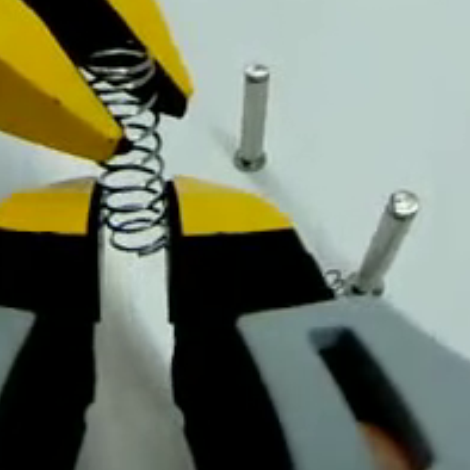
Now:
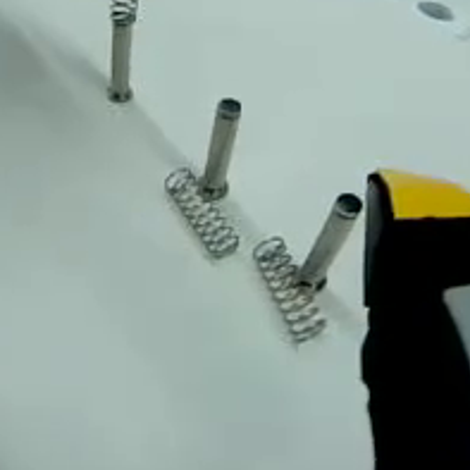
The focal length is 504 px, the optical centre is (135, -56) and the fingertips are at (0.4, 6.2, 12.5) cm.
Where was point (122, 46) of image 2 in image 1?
[256, 104]
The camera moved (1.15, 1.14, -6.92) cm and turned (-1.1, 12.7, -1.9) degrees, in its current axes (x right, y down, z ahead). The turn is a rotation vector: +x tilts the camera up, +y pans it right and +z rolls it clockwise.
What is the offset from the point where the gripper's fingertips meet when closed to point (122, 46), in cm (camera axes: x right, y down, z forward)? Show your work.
Match in image 1: (256, 104)
Lens distortion: too large to triangulate
Depth by eye ≈ 29.2 cm
Right of the camera = (x - centre x) · depth / focal length = (122 - 135) · 29.2 / 504 = -0.8 cm
Down from the camera = (y - centre y) · depth / focal length = (46 - (-56)) · 29.2 / 504 = 5.9 cm
Offset = (right, down, depth) - fingertips = (-0.8, 5.9, 29.2) - (0.4, 6.2, 12.5) = (-1.2, -0.3, 16.7) cm
Between the fingers? no
